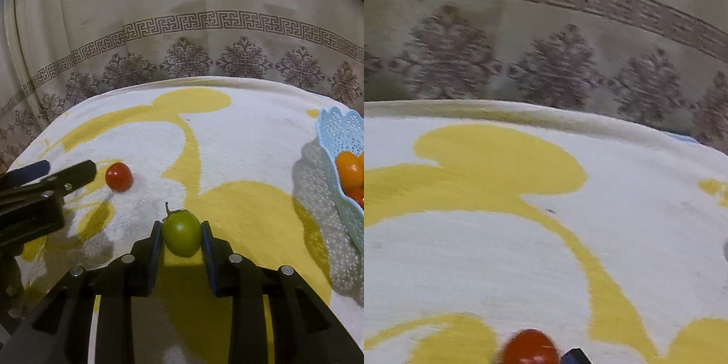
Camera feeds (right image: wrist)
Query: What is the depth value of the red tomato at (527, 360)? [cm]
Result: approx. 13.6 centimetres
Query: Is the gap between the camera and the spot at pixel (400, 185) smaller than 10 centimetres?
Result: no
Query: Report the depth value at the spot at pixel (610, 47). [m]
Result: approx. 0.485 metres
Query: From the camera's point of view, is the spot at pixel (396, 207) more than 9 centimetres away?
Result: yes
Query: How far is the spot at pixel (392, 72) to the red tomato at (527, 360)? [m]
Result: approx. 0.374 metres
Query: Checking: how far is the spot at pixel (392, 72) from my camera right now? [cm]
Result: approx. 39.2 centimetres
